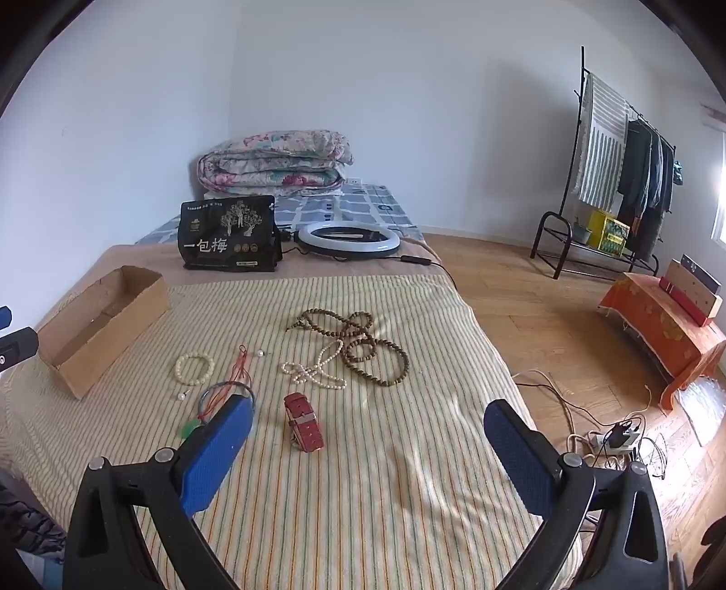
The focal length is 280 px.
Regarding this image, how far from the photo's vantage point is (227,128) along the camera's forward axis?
1.40 meters

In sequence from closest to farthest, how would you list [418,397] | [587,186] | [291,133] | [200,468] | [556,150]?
[200,468] → [418,397] → [291,133] → [587,186] → [556,150]

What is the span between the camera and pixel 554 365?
2.711 feet

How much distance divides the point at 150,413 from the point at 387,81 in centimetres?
186.4

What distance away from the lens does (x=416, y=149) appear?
5.211 feet

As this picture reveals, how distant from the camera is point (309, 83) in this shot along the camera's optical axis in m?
1.32

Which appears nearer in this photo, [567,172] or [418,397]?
[418,397]

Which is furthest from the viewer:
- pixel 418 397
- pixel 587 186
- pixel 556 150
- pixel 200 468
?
pixel 556 150

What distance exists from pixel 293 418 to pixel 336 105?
1747 millimetres

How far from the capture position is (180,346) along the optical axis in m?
0.34

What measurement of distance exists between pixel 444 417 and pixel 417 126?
1734 mm

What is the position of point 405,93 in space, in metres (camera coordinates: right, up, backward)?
(0.254, 1.250, -1.389)

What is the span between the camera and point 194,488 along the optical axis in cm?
5.3

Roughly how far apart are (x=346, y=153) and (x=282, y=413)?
119.2 centimetres

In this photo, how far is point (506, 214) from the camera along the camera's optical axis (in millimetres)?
1825

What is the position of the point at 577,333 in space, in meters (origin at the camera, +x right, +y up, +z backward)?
(0.993, -0.155, -1.012)

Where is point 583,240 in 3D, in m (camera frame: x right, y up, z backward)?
(1.501, 0.407, -1.458)

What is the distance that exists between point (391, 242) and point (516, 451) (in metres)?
0.61

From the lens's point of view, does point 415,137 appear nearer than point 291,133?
No

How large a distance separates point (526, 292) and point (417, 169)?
1.01 m

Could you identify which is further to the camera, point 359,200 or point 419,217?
point 419,217

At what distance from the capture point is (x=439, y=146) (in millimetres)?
1579

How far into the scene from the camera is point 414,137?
1.55 metres
